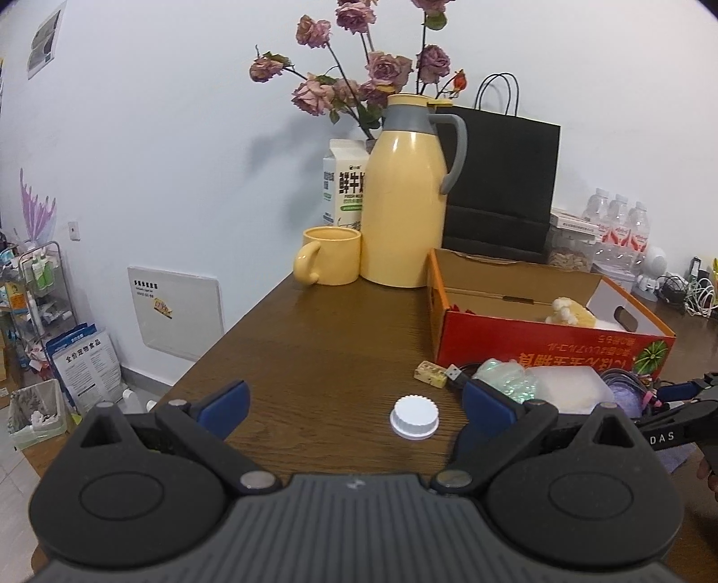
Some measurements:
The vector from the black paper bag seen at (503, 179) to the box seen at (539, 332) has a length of 0.391 m.
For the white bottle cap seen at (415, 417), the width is 0.041 m.
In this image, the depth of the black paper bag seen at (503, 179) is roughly 0.573 m.
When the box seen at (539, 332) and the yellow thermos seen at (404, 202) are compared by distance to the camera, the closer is the box.
